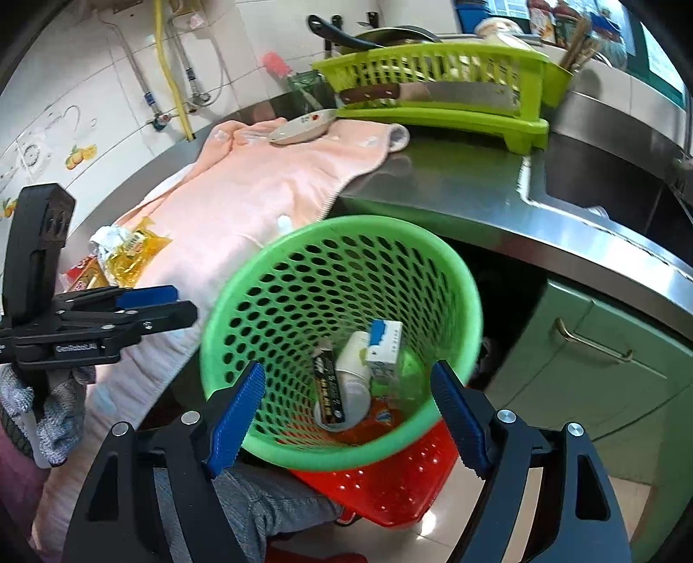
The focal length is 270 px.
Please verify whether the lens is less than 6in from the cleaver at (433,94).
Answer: no
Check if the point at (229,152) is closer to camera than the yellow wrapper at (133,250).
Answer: no
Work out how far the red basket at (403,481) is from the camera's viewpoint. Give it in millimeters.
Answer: 320mm
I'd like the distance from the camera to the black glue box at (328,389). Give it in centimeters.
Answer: 36.8cm
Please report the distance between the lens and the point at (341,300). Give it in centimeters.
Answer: 39.8cm
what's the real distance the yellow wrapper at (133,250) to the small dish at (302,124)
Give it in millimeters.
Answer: 499mm
